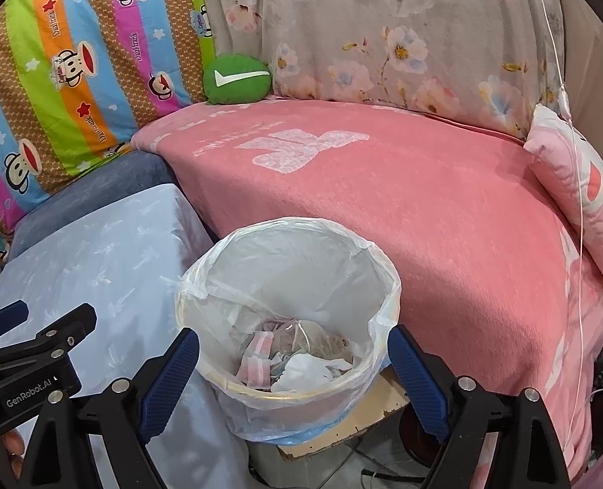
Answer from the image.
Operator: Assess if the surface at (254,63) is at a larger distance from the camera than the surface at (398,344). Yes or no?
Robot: Yes.
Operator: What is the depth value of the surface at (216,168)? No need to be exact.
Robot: 51 cm.
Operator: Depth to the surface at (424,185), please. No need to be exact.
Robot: 38 cm.
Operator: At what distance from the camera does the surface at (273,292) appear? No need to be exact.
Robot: 42 cm.
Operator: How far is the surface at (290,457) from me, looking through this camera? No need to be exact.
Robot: 31 cm.
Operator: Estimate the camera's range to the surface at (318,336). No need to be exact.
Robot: 41 cm.
